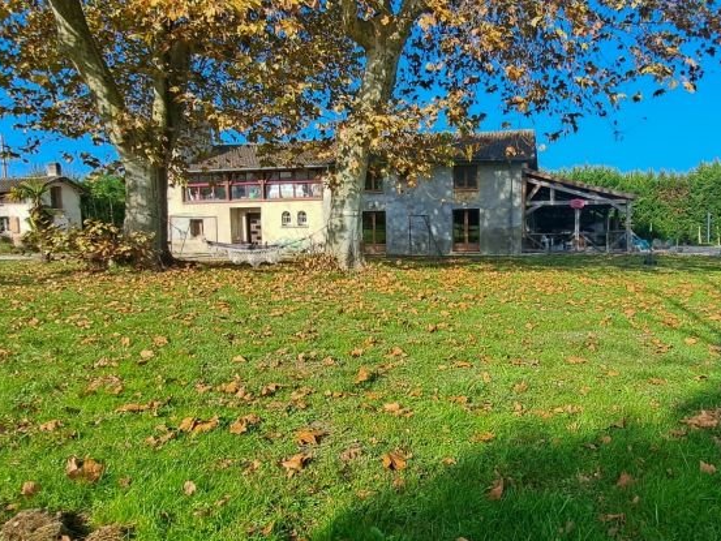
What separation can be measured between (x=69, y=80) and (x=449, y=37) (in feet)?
28.5

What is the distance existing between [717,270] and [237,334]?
13145 mm

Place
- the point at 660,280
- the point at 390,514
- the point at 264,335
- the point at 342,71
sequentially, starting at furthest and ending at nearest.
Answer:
the point at 342,71, the point at 660,280, the point at 264,335, the point at 390,514

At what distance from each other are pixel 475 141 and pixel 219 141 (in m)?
16.7

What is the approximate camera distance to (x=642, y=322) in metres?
6.70

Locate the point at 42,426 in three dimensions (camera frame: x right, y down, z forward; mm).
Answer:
(-1799, 898, 3676)

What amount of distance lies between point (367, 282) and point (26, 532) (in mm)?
7918

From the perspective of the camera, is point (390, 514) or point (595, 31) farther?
point (595, 31)

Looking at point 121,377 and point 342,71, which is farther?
point 342,71

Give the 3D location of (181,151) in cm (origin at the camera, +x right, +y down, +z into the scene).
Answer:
(-429, -291, 1524)

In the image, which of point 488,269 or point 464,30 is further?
point 488,269

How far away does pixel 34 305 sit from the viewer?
787 centimetres

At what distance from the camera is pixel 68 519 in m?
2.69

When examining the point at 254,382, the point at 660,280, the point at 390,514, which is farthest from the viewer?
the point at 660,280

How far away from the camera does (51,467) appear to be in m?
3.16

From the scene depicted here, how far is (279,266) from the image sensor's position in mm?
14584

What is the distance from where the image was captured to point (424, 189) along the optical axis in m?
29.1

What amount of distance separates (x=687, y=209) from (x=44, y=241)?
33.1 m

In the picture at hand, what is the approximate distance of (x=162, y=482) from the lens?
2.94m

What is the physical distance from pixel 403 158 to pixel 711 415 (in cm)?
845

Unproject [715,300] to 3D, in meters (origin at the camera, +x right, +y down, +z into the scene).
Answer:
(5.36, 0.45, 8.33)

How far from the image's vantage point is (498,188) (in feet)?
91.1

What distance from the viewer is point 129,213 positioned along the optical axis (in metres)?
13.0
